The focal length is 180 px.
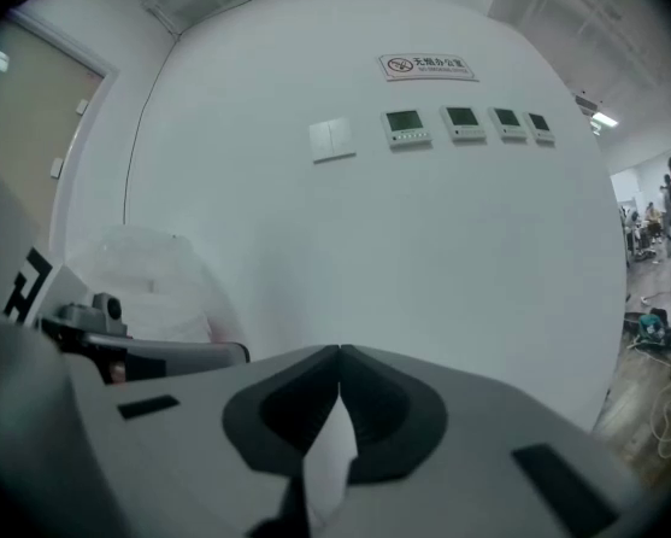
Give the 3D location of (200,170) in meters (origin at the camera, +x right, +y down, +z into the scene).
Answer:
(-0.358, -0.254, 0.375)

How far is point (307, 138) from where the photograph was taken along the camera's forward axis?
328 millimetres

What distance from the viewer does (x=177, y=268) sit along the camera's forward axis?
232 mm

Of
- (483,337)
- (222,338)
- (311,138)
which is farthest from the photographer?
(222,338)

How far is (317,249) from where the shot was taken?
33.3 centimetres

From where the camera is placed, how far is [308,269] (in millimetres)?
336

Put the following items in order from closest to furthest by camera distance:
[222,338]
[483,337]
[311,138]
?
1. [483,337]
2. [311,138]
3. [222,338]

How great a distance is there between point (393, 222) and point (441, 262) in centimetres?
11.3

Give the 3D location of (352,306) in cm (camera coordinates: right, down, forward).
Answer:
(3.0, 6.9, 32.6)

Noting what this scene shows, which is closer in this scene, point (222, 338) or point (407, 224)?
point (407, 224)

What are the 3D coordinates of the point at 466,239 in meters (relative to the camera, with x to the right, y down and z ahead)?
(0.242, -0.051, 0.290)

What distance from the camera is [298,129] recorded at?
0.330 meters

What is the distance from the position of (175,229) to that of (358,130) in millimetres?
522

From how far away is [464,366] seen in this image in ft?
0.968

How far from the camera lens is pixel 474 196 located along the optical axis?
28.3 cm

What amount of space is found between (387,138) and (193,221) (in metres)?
0.491

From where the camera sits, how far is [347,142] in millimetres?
316

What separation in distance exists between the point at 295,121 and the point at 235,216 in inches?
10.03

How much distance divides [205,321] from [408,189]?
1.517 ft

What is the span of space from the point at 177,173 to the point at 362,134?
52.6 cm

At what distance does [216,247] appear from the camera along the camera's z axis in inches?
14.53

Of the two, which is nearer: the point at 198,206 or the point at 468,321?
the point at 468,321
